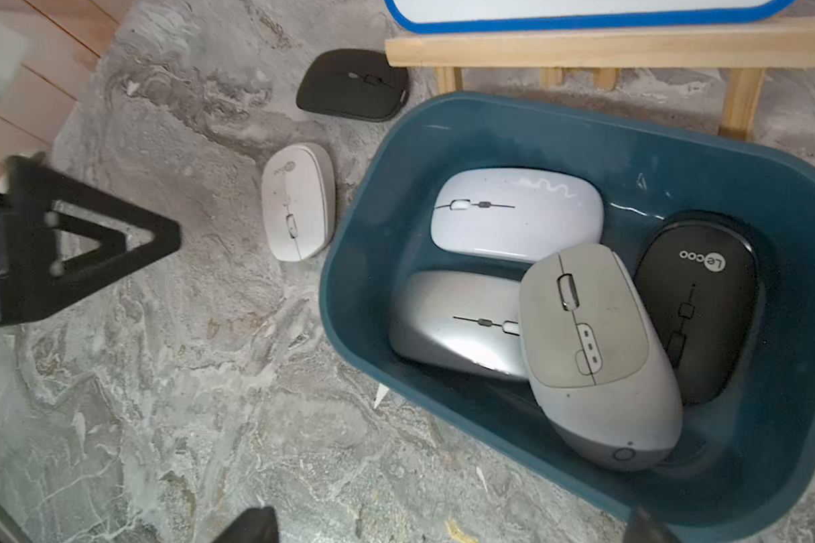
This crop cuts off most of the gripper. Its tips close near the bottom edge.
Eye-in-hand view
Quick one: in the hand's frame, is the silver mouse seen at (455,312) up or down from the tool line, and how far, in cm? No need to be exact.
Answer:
Move the gripper 5 centimeters down.
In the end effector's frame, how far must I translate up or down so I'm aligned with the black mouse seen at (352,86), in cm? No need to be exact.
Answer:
Shift 5 centimeters up.
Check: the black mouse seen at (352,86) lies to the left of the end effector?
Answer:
yes
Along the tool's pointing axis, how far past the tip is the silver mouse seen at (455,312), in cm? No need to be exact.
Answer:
That'd be 17 centimeters.
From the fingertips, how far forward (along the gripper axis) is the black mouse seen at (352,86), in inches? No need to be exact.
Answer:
The black mouse seen at (352,86): 14 inches.
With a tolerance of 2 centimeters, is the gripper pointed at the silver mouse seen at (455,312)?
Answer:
no
